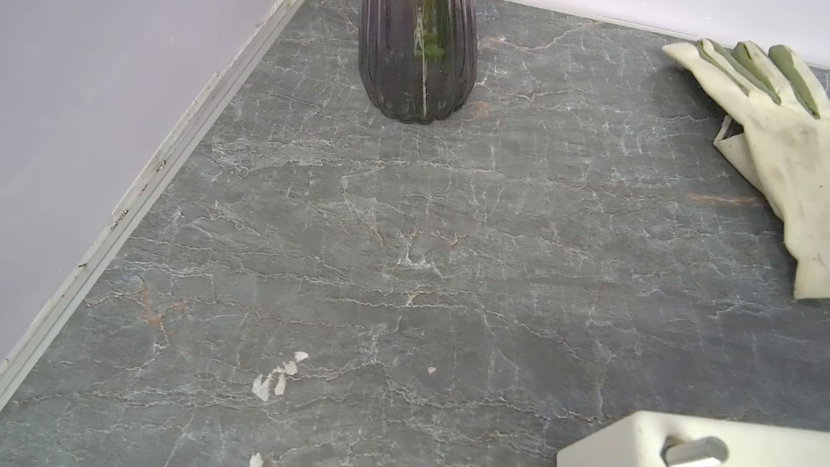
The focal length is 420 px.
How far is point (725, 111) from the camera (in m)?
0.377
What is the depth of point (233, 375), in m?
0.271
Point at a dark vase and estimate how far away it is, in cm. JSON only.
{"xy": [418, 22], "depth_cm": 31.7}
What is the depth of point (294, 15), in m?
0.437
